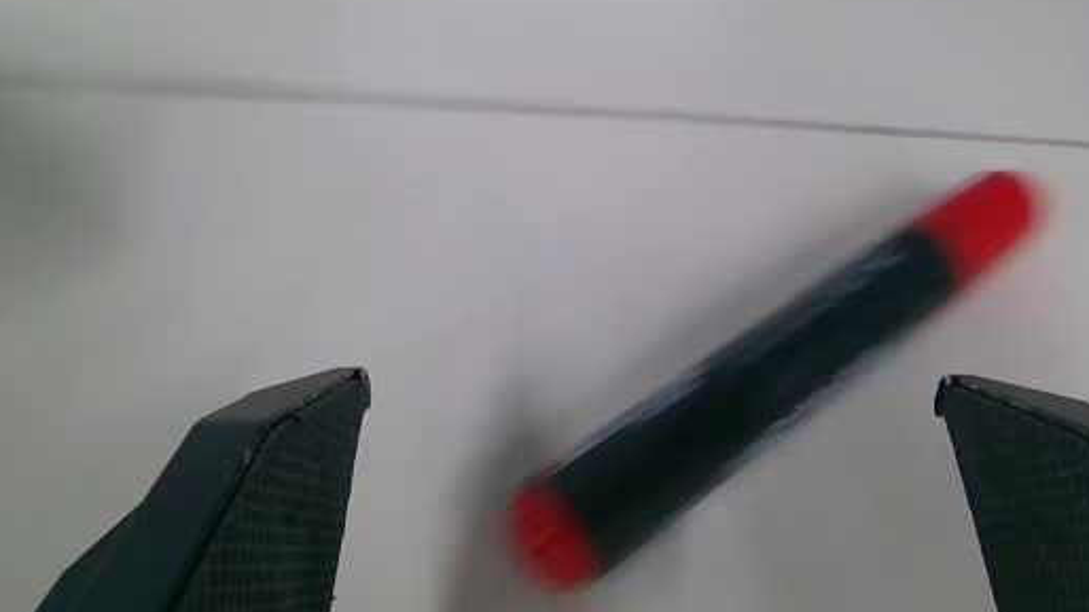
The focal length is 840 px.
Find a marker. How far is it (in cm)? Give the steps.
Pixel: (778, 375)
Opposite edges: (745, 331), (806, 412)
Apparent span = sqrt((806 - 745)**2 + (412 - 331)**2) = 101 px
Actual span ~ 1.8 cm
Distance from the camera = focal length * actual span / apparent span = 840 * 1.8 / 101 = 15.0 cm
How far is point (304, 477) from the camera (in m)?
0.079
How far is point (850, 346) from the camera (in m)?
0.149
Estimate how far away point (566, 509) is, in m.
0.125
